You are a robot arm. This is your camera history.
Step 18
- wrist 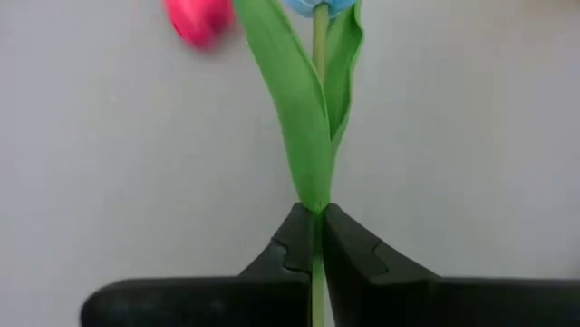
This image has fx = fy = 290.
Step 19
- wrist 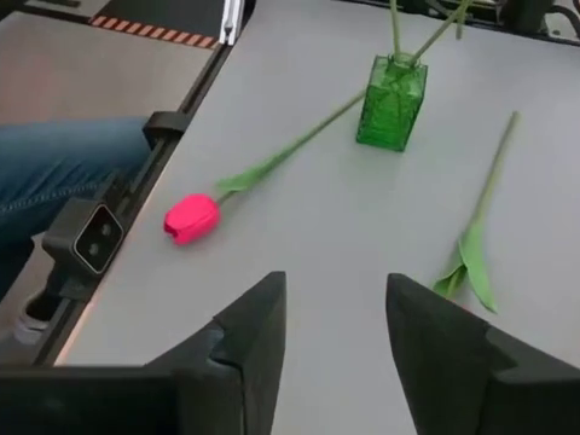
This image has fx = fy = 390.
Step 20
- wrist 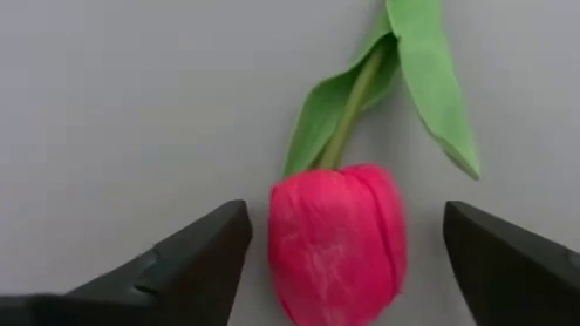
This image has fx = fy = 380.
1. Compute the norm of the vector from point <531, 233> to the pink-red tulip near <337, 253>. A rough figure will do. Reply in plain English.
43 millimeters or so.
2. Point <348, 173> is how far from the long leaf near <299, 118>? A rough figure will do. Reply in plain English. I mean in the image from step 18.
~49 millimeters
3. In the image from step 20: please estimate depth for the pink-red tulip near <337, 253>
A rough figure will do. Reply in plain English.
The pink-red tulip near <337, 253> sits about 86 millimeters away.
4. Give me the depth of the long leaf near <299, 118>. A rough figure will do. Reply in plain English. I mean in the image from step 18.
Roughly 104 millimeters from the viewpoint.
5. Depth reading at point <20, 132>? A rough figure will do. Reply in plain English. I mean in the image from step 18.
Its depth is about 153 millimeters.
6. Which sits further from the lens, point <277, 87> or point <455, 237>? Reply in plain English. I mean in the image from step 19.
Point <277, 87> is the farther one.
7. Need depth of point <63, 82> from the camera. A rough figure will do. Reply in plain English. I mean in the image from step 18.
It's 157 millimeters away.
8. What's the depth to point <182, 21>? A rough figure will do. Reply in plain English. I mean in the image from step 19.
2037 millimeters.
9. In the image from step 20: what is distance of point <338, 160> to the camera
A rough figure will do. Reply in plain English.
Around 107 millimeters.
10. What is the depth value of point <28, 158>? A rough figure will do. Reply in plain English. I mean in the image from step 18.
The depth is 151 millimeters.
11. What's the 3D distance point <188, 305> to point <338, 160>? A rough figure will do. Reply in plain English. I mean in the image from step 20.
Around 56 millimeters.
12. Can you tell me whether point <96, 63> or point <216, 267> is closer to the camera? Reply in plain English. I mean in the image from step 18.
That's point <216, 267>.
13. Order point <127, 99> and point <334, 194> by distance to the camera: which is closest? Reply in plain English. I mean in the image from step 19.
That's point <334, 194>.
